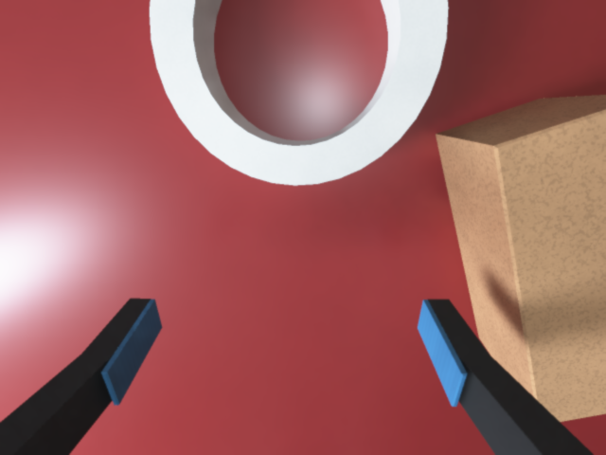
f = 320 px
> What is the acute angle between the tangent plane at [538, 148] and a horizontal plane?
0°
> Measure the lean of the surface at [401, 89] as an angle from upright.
90°
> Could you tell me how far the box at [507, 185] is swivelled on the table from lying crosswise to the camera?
71°
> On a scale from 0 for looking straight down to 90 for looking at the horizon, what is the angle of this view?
20°
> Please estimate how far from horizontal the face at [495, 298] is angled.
90°
